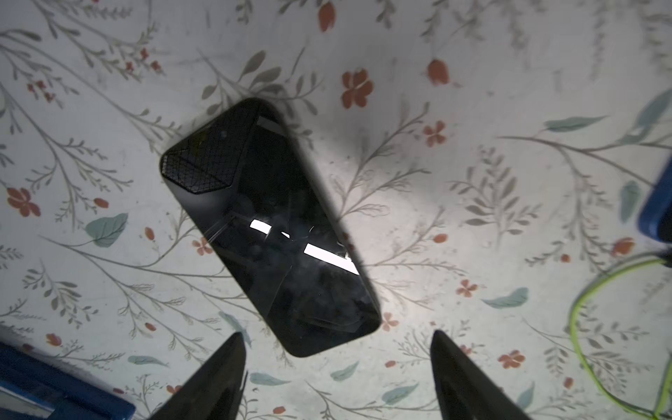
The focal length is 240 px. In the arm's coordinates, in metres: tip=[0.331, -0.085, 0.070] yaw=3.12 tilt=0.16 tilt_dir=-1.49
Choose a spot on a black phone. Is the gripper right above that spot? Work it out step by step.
Black phone: at (234, 174)
Where the gripper would land: (336, 275)
Offset right in the picture ≈ -0.052 m
Offset up in the picture ≈ 0.057 m
Picture right, in the arm's axes = (cos(yaw), sin(yaw)) = (cos(3.12), sin(3.12)) = (-1.000, 0.022)
Picture up, in the arm's axes = (-sin(yaw), cos(yaw)) = (-0.022, -1.000)
Move = offset right × picture right + offset up × picture up = -0.052 × (-1.000, 0.022) + 0.057 × (-0.022, -1.000) = (0.051, -0.058) m
Goal = tip + move = (0.331, -0.085) + (0.051, -0.058) = (0.382, -0.143) m
Length of the move = √(0.051² + (-0.058)²) = 0.077 m
Lined up (within 0.02 m)? 0.077 ≥ 0.02, so no
